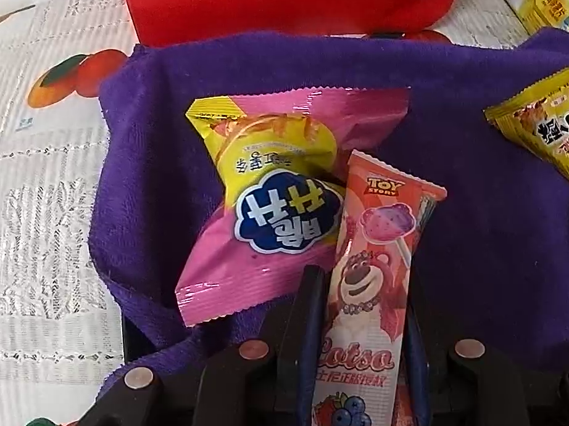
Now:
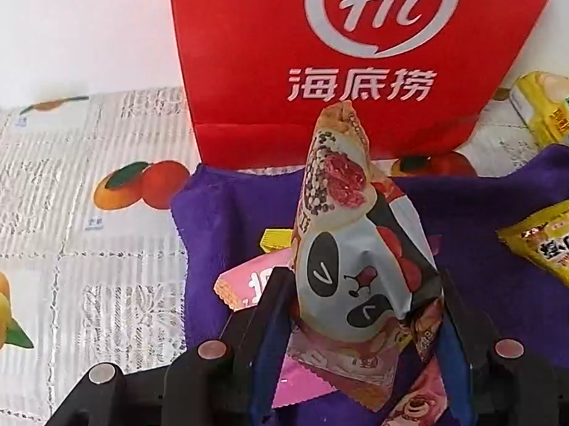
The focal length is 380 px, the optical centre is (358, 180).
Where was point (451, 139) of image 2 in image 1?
[425, 9]
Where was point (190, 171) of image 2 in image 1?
[128, 55]
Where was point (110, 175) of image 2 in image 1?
[46, 73]
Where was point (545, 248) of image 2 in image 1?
[544, 129]
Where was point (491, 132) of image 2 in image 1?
[475, 16]
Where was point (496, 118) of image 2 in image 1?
[480, 3]
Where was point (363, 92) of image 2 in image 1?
out of view
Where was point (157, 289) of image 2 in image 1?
[79, 183]
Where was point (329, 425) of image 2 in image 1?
hidden
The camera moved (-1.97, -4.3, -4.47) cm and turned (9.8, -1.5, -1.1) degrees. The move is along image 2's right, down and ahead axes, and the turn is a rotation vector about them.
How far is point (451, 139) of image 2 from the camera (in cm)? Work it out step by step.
Same point in image 1: (425, 9)
Lens distortion: too large to triangulate
Estimated depth ≈ 31.5 cm
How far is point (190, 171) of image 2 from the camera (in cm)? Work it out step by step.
Same point in image 1: (128, 55)
Lens distortion: too large to triangulate
Estimated depth ≈ 27.9 cm
